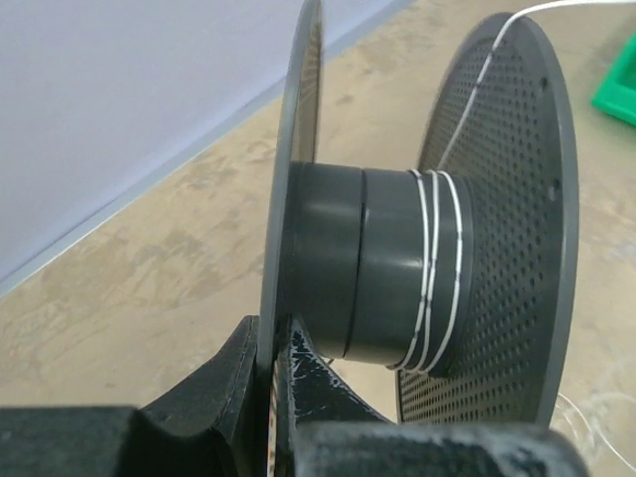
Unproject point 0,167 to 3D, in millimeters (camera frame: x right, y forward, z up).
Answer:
(-345, 493, 77)

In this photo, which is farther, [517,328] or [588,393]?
[588,393]

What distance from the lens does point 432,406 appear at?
171 mm

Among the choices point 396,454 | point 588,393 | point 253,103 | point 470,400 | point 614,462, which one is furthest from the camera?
point 253,103

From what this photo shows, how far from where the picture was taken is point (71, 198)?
1.883ft

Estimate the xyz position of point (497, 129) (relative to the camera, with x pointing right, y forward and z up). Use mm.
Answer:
(56, 149, 34)

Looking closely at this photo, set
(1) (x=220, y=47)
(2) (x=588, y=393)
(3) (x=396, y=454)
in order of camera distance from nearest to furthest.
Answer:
(3) (x=396, y=454) → (2) (x=588, y=393) → (1) (x=220, y=47)

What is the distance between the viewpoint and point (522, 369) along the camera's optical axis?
0.390 ft

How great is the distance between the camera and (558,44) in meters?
0.60

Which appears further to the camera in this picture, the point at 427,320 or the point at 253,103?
the point at 253,103

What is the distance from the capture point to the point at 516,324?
12.5 centimetres

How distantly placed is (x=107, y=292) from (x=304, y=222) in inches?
17.40

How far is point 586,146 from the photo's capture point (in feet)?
1.72

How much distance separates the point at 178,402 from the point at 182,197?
0.53 meters

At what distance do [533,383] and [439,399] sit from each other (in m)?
0.06

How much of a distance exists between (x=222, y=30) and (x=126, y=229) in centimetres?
26.7

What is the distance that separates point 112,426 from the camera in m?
0.03

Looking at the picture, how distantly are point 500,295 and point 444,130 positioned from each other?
0.08 m

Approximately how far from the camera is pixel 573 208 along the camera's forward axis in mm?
112

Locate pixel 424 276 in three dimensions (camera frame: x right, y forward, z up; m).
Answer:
(0.035, 0.160, -0.013)

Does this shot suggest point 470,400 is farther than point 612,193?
No

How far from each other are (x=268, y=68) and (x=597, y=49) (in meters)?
0.41

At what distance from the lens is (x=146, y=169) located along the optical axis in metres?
0.61
